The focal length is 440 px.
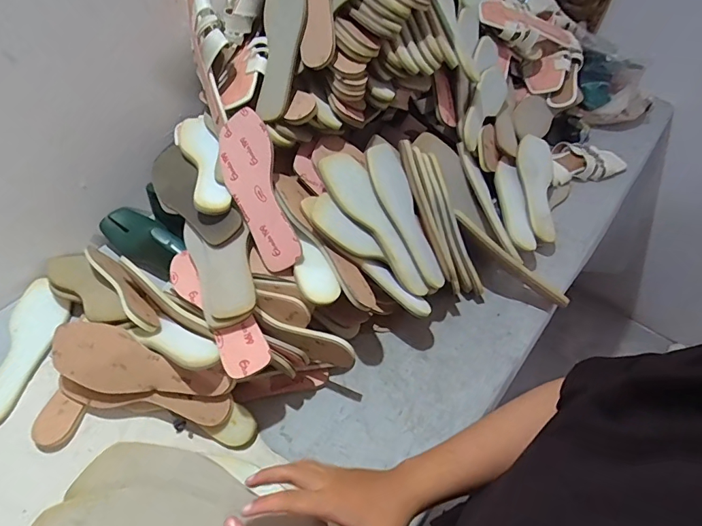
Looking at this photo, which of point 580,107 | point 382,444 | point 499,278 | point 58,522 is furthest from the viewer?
point 580,107

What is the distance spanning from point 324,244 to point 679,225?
118.1 cm

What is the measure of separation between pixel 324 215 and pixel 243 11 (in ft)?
1.13

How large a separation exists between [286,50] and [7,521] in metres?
0.69

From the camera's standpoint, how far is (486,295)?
0.73 m

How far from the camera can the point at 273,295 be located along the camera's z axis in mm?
580

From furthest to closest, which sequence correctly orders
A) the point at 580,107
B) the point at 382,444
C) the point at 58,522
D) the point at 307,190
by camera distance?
the point at 580,107, the point at 307,190, the point at 382,444, the point at 58,522

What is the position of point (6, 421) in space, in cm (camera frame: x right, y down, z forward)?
(-46.2, 21.2, 58.5)

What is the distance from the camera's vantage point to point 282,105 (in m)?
0.61

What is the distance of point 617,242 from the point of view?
1312 mm

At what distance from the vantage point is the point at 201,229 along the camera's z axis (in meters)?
0.61

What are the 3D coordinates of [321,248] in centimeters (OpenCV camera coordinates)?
(-4.1, -2.0, 60.8)

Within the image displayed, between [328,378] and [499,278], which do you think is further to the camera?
[499,278]

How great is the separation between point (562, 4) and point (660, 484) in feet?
3.34

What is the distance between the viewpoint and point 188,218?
634 millimetres

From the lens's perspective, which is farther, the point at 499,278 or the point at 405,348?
the point at 499,278

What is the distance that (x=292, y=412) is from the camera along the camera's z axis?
1.989 feet

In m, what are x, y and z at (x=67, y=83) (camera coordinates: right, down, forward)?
(-0.397, -0.251, 0.609)

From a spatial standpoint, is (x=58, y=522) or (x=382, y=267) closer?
(x=58, y=522)

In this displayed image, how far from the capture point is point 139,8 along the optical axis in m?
0.63

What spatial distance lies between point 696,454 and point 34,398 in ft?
2.39

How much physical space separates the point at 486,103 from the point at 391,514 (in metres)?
0.70

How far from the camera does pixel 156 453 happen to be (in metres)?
0.40
